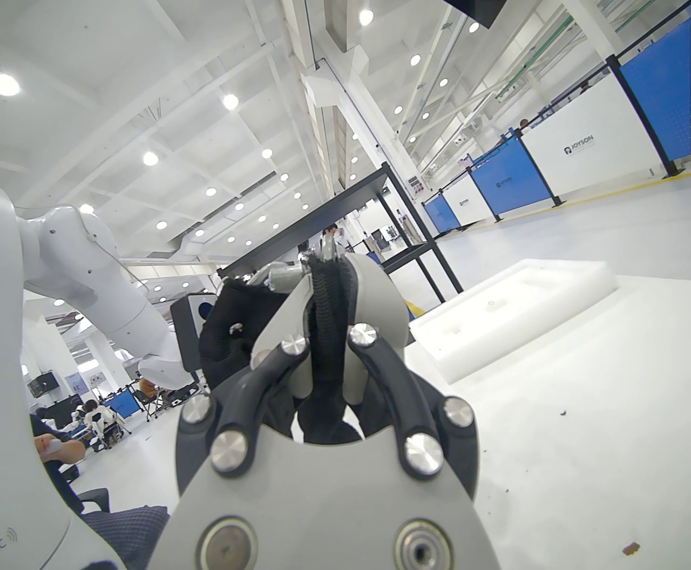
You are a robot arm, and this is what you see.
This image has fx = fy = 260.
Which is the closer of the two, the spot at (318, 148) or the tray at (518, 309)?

The tray at (518, 309)

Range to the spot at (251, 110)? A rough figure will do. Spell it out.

Four hundred forty-three centimetres

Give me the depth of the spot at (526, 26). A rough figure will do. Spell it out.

Four hundred fourteen centimetres

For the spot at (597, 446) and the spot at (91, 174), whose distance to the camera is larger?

The spot at (91, 174)

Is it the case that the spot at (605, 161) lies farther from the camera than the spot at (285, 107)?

Nope

